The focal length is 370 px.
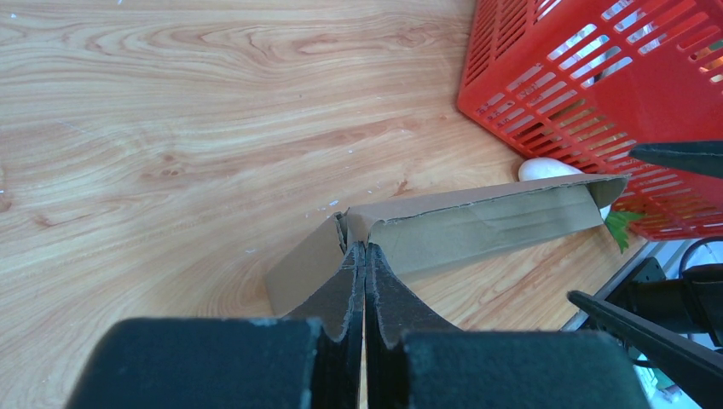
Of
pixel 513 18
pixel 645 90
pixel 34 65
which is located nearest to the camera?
pixel 34 65

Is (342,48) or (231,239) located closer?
(231,239)

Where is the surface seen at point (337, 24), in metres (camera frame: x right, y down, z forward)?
(-0.031, -0.186, 0.371)

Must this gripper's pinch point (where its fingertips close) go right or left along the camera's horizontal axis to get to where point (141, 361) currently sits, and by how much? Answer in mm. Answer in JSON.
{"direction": "left", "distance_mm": 18}

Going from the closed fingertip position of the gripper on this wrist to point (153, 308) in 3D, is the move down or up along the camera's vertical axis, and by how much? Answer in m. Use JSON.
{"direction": "down", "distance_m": 0.044}

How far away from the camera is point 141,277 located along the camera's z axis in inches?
8.85

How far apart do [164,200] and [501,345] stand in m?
0.259

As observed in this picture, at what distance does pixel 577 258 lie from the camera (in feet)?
1.466

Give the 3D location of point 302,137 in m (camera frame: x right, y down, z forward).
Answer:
(-0.055, -0.059, 0.311)

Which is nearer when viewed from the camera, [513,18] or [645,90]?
[645,90]

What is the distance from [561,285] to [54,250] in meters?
0.455

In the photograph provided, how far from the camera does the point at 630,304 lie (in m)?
0.442

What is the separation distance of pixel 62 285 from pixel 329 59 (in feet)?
0.896

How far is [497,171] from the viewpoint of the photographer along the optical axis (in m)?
0.423

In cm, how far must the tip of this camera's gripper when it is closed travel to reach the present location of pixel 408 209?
2.8

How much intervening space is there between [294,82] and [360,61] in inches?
3.24

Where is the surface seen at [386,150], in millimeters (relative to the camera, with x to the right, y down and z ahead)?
(18, -55, 351)

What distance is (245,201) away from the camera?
0.271 metres

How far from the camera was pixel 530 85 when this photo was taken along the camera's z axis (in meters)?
0.353

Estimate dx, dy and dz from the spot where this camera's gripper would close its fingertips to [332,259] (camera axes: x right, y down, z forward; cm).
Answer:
(-1.4, 0.5, 1.4)

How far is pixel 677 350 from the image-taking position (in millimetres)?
144

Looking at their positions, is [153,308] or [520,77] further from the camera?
[520,77]

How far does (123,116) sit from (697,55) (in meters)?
0.421

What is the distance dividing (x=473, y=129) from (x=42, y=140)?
382 millimetres

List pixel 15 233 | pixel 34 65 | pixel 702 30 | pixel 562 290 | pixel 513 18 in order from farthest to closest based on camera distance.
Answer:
pixel 562 290
pixel 513 18
pixel 702 30
pixel 34 65
pixel 15 233

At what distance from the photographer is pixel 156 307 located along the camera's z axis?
0.224m

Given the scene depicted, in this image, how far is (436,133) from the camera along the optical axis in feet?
1.289
